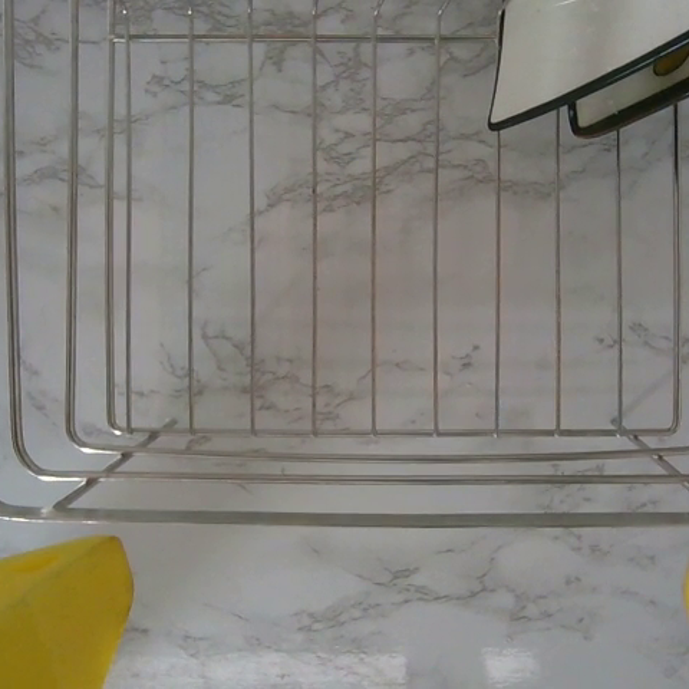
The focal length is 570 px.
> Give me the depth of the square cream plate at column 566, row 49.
9.0 inches
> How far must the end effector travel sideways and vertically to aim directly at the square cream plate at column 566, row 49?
2.5 inches right / 3.4 inches up
